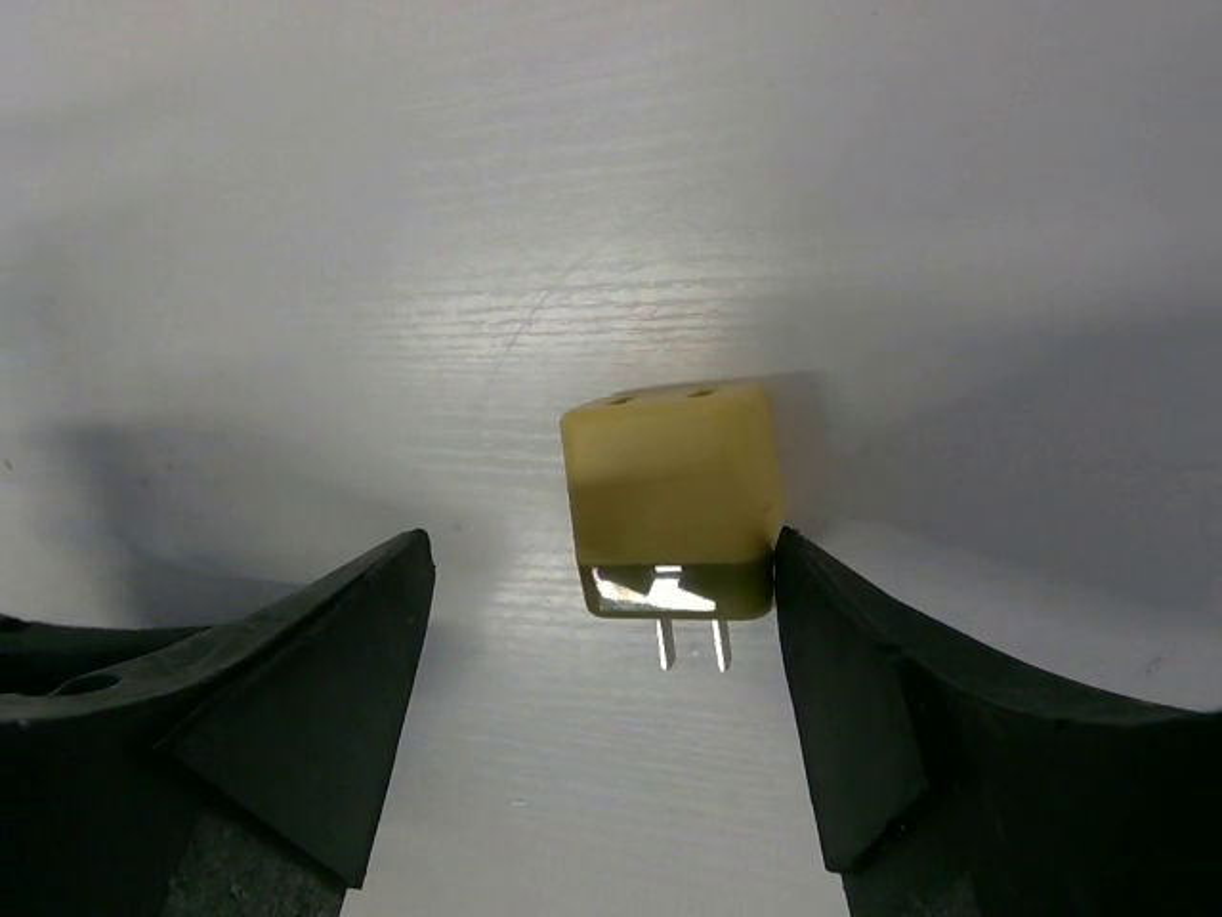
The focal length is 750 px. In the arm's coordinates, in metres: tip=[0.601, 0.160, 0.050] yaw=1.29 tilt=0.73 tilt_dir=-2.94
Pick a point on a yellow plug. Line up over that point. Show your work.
Yellow plug: at (676, 505)
Spot straight below the gripper: (599, 547)
Gap right in the picture ≈ 0.016 m
Gap up in the picture ≈ 0.011 m
Picture right, in the arm's axes = (cos(yaw), sin(yaw)) = (cos(1.29), sin(1.29)) = (0.277, 0.961)
Picture up, in the arm's axes = (-sin(yaw), cos(yaw)) = (-0.961, 0.277)
Move = gap right × picture right + gap up × picture up = 0.016 × (0.277, 0.961) + 0.011 × (-0.961, 0.277) = (-0.006, 0.018) m
Target = tip + move = (0.601, 0.160) + (-0.006, 0.018) = (0.595, 0.178) m
Length of the move = √((-0.006)² + 0.018²) = 0.019 m
Lined up before the move (within 0.02 m)? 0.019 < 0.02, so yes
